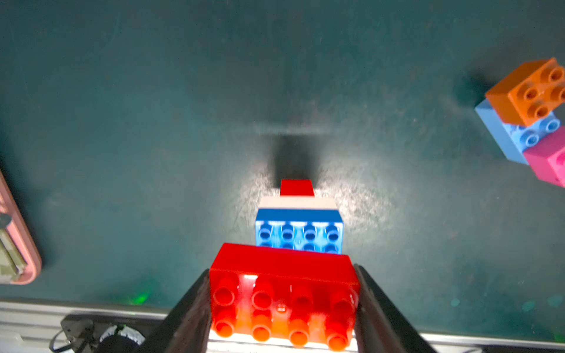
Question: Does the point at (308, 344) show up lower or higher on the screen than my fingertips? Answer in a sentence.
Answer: The point at (308, 344) is lower in the image.

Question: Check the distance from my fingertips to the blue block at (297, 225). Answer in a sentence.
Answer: The distance from the fingertips to the blue block at (297, 225) is 43 mm.

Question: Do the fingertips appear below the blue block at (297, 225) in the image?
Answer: Yes.

